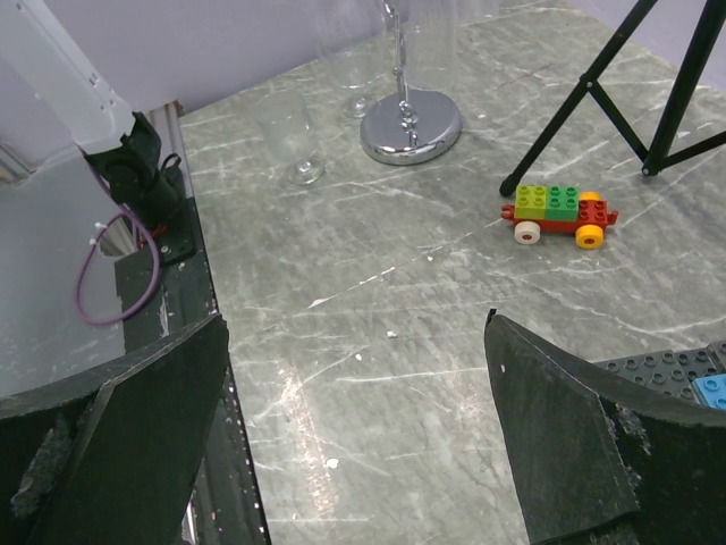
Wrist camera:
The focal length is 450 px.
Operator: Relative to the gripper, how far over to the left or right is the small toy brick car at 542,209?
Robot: right by 7.3 inches
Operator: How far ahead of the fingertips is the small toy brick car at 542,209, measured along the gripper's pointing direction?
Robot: 10.7 inches
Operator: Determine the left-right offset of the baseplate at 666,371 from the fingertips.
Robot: right by 10.2 inches
